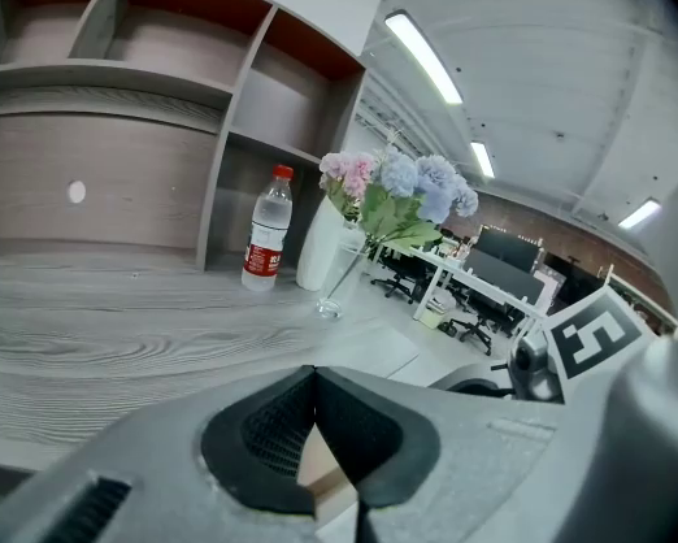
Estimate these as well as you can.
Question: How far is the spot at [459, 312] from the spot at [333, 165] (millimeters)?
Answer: 3403mm

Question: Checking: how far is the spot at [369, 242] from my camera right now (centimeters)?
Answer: 31.0cm

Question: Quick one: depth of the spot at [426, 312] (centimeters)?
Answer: 228.2cm

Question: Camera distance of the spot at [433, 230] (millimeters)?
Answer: 262mm

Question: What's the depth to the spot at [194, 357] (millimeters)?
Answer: 166mm

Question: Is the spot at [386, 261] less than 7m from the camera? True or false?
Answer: true

